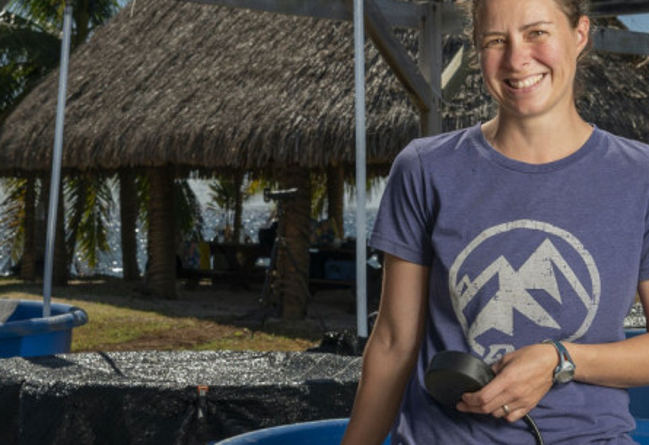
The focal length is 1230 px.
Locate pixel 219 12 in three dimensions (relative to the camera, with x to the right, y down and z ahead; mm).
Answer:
(-1124, -2253, 13287)

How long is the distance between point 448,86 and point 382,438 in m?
6.05

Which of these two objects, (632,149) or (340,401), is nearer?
(632,149)

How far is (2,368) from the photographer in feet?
11.8

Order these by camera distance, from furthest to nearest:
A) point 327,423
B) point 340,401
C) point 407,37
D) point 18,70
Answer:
point 18,70
point 407,37
point 340,401
point 327,423

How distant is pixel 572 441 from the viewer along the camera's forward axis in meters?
1.65

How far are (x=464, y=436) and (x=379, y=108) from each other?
9.00 meters

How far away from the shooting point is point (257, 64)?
39.1 feet

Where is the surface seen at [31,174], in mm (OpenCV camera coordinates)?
(-3783, -622, 16107)

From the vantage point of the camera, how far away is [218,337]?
992cm

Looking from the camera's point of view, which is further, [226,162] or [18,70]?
[18,70]

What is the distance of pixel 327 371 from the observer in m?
3.76

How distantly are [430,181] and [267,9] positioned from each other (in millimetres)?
5948

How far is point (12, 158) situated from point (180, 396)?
11667mm

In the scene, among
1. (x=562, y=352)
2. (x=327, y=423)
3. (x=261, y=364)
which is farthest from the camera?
(x=261, y=364)

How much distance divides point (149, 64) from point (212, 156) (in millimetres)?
2180

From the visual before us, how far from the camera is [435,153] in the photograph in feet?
5.89

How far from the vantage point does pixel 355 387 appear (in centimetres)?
318

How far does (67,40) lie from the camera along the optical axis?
4769mm

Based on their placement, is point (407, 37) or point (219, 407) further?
point (407, 37)

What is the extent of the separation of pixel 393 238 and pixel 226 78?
10.4 m

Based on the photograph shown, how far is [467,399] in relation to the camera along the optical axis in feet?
5.31

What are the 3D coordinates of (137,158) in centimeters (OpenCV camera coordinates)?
(-182, -63, 1213)
